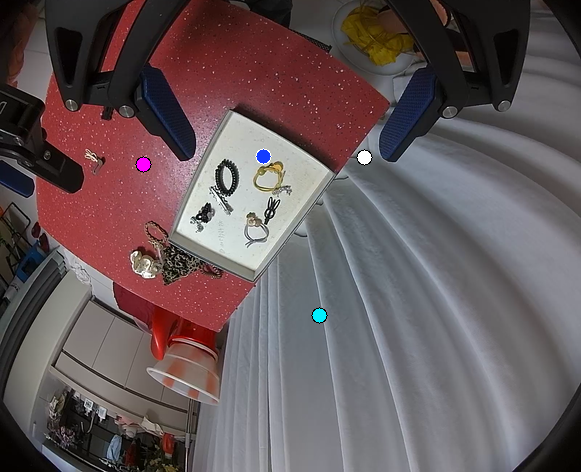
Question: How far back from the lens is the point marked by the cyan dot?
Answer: As far as I can tell, the point marked by the cyan dot is 64.4 cm from the camera.

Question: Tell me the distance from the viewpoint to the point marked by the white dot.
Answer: The depth of the point marked by the white dot is 89.8 cm.

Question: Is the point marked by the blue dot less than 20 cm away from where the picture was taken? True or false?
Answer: False

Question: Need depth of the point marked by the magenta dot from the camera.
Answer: From the viewpoint of this photo, the point marked by the magenta dot is 36.8 cm away.

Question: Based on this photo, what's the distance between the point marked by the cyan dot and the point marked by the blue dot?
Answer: The point marked by the blue dot lies at a distance from the point marked by the cyan dot of about 49.8 cm.

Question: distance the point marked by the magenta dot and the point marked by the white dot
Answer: The vector from the point marked by the magenta dot to the point marked by the white dot has a length of 83.0 cm.

